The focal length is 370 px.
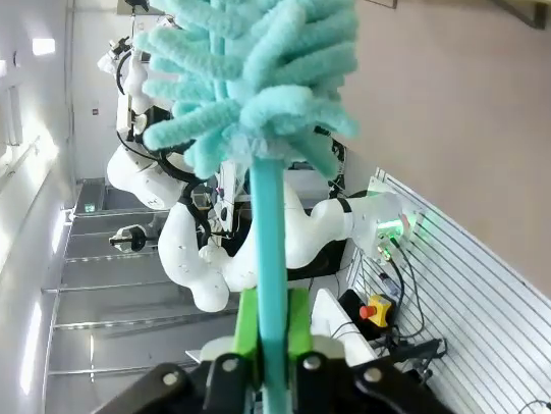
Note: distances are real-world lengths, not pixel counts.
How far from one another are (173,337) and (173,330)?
8.6 cm

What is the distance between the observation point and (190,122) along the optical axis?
0.101 meters

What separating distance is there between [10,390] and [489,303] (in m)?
2.894

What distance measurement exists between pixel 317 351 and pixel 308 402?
0.99 inches

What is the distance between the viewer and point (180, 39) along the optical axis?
10.1 cm

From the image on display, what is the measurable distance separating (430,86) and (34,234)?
3928 mm

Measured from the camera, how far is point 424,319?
0.920 meters

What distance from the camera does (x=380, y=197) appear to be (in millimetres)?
849

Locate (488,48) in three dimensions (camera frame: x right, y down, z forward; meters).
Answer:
(0.256, -0.193, 0.361)

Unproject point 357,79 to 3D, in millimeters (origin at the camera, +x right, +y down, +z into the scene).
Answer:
(210, -326, 882)

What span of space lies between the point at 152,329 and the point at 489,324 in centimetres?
394.0

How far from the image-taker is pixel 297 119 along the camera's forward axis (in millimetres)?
99

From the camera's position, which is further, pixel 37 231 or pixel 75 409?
pixel 37 231

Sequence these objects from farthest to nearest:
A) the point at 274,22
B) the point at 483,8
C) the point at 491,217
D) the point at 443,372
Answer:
the point at 443,372
the point at 491,217
the point at 483,8
the point at 274,22

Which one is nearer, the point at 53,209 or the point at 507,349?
the point at 507,349

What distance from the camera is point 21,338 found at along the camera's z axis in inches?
95.17

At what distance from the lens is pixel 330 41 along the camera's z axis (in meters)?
0.101

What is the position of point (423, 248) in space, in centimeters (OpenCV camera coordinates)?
(31.3, 8.4, 73.0)

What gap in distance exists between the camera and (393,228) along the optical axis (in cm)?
82.3

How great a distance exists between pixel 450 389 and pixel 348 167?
2.165ft

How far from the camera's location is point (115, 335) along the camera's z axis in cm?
374.7

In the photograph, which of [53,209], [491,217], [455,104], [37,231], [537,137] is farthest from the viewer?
[53,209]

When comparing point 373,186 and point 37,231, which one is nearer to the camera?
point 373,186
